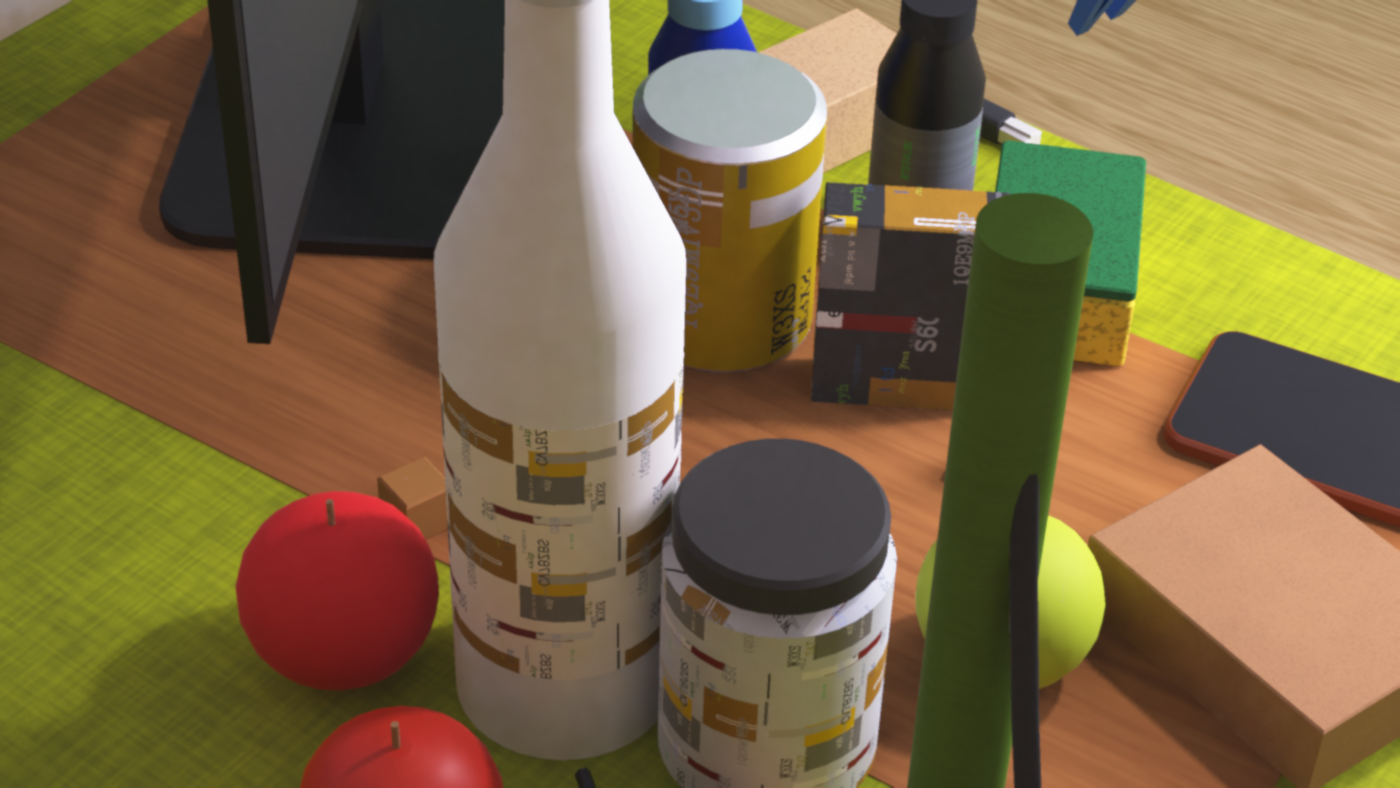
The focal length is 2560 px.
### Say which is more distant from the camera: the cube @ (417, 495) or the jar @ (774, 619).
the cube

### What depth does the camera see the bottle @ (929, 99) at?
101.8 centimetres

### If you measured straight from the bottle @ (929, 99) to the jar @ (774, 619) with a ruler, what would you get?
30.5 centimetres

